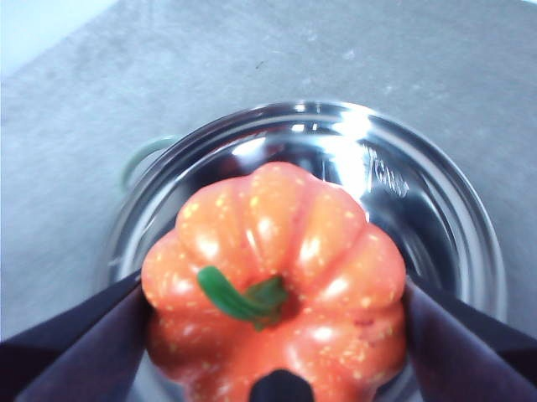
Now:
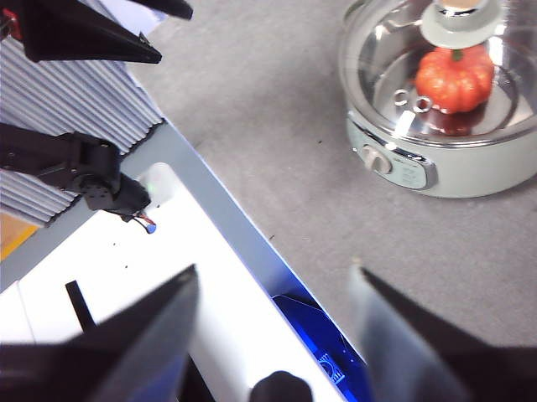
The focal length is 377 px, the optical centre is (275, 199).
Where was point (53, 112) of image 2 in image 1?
out of view
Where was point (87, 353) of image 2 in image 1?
on the gripper
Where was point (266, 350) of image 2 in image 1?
out of view
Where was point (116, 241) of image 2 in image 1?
out of view
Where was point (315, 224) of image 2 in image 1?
out of view
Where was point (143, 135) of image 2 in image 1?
out of view
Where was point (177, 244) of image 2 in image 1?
out of view
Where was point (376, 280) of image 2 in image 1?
on the gripper
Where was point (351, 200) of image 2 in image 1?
out of view
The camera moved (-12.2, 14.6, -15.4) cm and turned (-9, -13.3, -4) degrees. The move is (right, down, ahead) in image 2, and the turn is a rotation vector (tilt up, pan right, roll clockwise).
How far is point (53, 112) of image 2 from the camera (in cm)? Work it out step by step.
Same point in image 1: out of view, so can't triangulate
Depth by eye ≈ 137.0 cm
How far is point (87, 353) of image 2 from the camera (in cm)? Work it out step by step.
Same point in image 1: it moves with the camera, so can't triangulate
Depth by eye ≈ 6.4 cm
